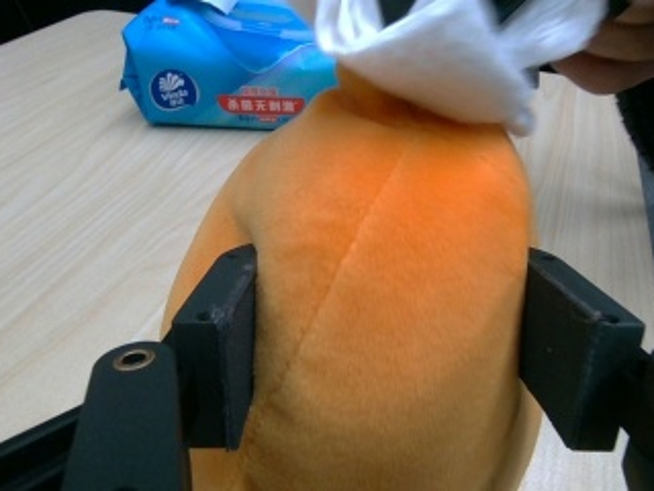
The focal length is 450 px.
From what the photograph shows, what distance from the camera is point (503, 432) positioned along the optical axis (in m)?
0.09

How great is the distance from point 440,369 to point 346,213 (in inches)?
1.25

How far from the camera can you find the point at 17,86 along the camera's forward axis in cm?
40.0

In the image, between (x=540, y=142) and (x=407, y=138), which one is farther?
(x=540, y=142)

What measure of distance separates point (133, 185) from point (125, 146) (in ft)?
0.17

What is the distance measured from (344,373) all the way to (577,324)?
4.0 cm

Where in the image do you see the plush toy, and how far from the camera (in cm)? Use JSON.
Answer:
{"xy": [383, 254], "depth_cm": 7.8}

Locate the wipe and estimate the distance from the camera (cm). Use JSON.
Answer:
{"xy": [442, 56], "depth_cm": 7.8}

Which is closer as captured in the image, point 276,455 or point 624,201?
point 276,455

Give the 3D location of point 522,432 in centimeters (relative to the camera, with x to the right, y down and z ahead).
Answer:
(4.3, 4.1, 9.5)

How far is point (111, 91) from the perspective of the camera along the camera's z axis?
0.39 meters

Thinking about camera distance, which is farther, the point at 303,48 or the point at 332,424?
the point at 303,48

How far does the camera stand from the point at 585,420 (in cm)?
7.3

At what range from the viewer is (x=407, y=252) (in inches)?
3.06

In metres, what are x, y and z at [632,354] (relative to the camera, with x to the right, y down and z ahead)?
(0.049, 0.018, 0.069)

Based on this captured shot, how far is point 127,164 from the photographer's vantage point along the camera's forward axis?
12.08 inches

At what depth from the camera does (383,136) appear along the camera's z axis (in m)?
0.08

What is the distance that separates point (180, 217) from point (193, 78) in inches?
4.16

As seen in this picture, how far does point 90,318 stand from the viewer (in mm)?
216
